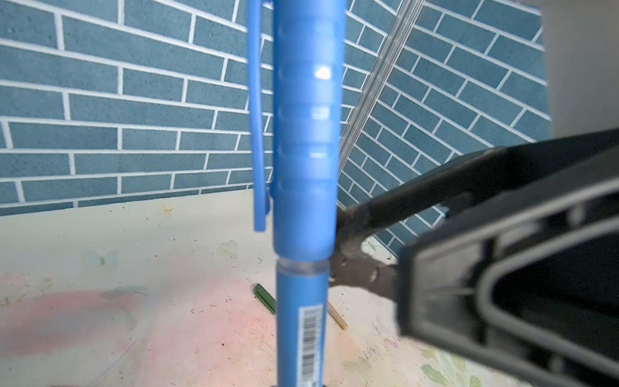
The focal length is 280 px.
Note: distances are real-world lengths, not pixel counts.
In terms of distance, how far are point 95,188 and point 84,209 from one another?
0.120 feet

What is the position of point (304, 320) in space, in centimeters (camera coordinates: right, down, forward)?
(-0.1, 2.7, 6.0)

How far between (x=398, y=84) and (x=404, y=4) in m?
0.150

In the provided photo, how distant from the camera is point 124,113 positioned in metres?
0.425

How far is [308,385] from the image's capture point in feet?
0.207

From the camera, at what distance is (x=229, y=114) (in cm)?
54.8

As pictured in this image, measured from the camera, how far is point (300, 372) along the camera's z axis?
6.2 centimetres

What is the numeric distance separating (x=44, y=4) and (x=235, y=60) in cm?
24.1

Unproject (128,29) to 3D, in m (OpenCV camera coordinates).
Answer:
(-0.232, -0.192, 0.381)

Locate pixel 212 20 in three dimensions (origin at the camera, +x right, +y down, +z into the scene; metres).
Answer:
(-0.145, -0.232, 0.445)

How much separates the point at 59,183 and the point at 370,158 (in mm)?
685

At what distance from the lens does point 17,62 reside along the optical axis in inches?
12.80

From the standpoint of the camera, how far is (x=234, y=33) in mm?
476

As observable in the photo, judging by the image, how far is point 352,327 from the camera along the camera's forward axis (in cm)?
47.0

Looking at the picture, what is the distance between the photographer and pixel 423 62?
71.5 cm

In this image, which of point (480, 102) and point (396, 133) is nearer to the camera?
point (480, 102)

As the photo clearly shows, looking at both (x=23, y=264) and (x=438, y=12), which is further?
(x=438, y=12)

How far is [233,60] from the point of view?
0.498 m

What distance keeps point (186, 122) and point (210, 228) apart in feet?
0.588

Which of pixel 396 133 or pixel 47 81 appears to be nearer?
pixel 47 81

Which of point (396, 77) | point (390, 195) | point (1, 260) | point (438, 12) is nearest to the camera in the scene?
point (390, 195)

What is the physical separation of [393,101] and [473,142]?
21.6 cm

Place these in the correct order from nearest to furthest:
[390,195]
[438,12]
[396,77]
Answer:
[390,195], [438,12], [396,77]
